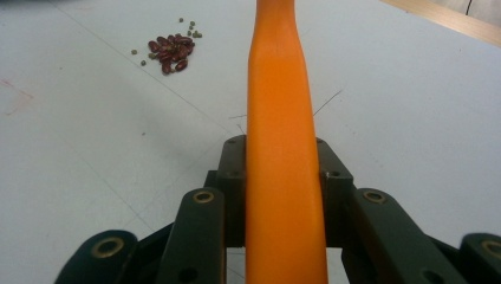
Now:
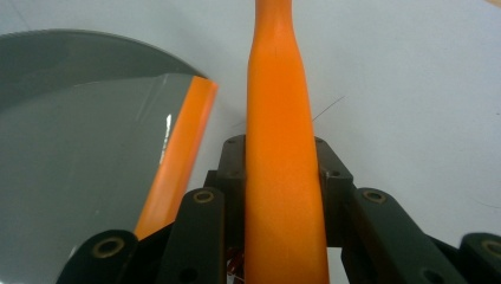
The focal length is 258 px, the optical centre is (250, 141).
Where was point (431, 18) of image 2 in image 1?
out of view
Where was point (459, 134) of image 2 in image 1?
hidden
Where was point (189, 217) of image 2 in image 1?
on the gripper
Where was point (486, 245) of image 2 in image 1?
on the gripper
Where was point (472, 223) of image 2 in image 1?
hidden
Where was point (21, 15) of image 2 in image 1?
out of view
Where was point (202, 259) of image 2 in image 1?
on the gripper
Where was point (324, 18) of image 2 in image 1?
out of view
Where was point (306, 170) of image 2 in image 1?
moved
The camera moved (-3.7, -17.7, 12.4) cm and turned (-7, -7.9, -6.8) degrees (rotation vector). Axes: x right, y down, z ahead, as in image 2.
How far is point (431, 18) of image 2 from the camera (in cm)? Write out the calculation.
In image 1: out of view, so can't triangulate
Depth by eye: about 20.2 cm
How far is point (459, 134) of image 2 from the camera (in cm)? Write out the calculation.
In image 1: hidden, so can't triangulate
Depth by eye: about 15.9 cm
